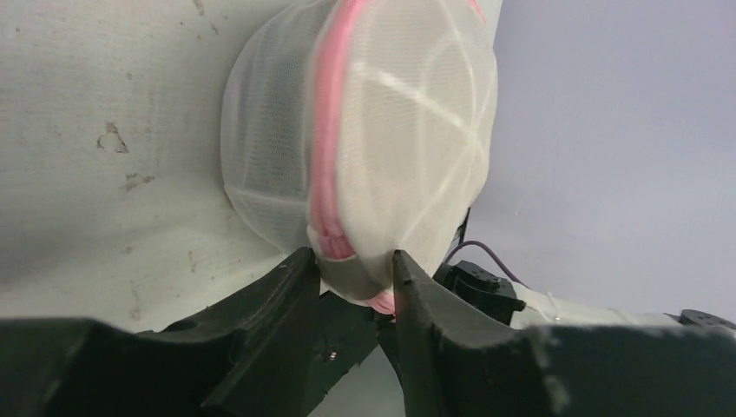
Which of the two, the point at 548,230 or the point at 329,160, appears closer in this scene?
the point at 329,160

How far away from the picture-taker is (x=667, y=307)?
0.635m

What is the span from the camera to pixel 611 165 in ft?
2.089

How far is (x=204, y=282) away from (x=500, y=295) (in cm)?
33.5

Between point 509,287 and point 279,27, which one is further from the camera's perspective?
point 509,287

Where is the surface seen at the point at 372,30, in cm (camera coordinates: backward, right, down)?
(-13.0, 0.2, -6.3)

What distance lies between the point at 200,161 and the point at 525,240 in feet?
2.200

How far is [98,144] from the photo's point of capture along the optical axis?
0.154 metres

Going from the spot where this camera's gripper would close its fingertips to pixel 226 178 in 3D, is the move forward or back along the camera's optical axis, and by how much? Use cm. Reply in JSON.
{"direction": "forward", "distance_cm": 5.5}

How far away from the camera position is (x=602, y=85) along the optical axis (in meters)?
0.621

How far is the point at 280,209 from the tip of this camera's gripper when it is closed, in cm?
4.2

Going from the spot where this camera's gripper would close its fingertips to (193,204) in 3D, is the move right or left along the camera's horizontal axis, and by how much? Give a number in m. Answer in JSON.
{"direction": "left", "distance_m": 0.088}

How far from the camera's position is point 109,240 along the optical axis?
0.552ft

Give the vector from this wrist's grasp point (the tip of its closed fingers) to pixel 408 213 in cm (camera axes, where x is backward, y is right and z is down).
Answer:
(-0.6, 2.3, -1.7)

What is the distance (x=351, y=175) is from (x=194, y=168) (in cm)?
11.2

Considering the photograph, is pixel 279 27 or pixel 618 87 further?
pixel 618 87

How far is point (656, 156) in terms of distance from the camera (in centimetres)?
60.4

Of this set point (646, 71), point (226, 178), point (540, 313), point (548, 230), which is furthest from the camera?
point (548, 230)

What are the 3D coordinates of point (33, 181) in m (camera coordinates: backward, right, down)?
(-0.138, -0.124, -0.012)

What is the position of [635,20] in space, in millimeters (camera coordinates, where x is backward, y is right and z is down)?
(-585, 426, -304)

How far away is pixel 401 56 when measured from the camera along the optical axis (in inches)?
5.50

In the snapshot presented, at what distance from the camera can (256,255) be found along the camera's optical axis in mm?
258

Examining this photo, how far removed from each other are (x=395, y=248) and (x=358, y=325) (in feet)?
1.028

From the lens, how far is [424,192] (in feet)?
0.535

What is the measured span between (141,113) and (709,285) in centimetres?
80.5

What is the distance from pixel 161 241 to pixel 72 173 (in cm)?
5.4

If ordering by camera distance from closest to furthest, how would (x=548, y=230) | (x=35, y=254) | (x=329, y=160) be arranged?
(x=329, y=160)
(x=35, y=254)
(x=548, y=230)
